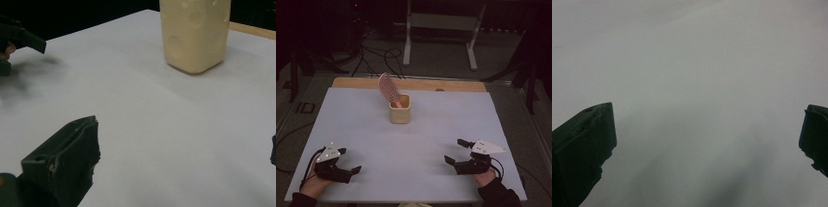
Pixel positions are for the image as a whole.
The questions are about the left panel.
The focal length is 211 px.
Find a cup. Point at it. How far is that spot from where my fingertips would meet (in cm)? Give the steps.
Where the fingertips would meet: pixel (180, 128), depth ≈ 11.2 cm
Cup: pixel (196, 33), depth ≈ 27.7 cm
Forward = object depth − fingertip depth = 27.7 − 11.2 = 16.5 cm
Right of the fingertips ≈ 3.4 cm
Down from the fingertips ≈ -11.5 cm
Total distance = √(forward² + right² + down²) = √(16.5² + 3.4² + (-11.5)²) = 20.4 cm
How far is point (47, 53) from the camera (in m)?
0.447
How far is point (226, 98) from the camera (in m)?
0.274
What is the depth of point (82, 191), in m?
0.078
